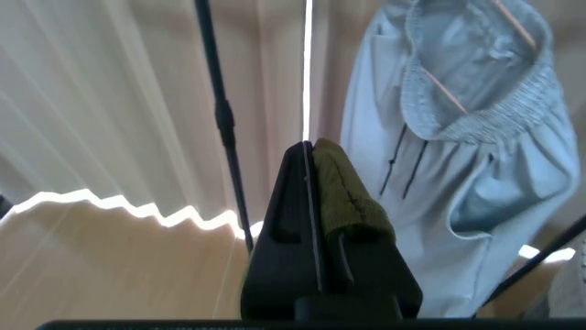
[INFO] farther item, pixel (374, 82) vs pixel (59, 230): Pixel (59, 230)
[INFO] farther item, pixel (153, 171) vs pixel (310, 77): Pixel (153, 171)
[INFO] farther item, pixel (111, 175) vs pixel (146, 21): Pixel (111, 175)
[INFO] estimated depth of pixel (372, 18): 61 centimetres
